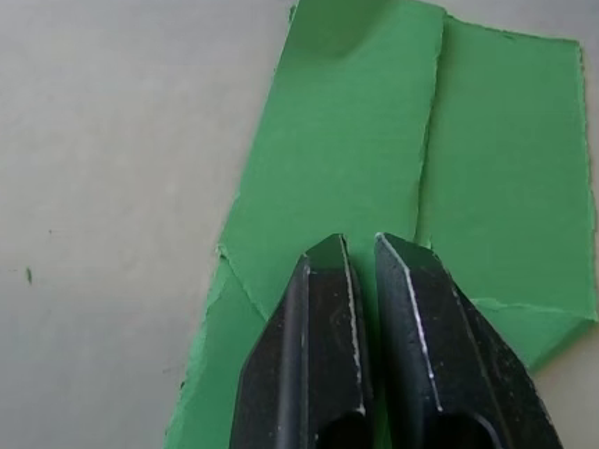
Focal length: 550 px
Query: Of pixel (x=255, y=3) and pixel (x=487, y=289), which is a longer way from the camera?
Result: pixel (x=255, y=3)
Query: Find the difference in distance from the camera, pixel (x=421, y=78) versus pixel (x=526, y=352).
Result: 2.7 cm
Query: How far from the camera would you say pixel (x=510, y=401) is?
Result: 6.1 cm
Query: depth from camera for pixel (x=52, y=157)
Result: 11.1 cm
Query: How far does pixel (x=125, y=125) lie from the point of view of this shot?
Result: 11.5 cm
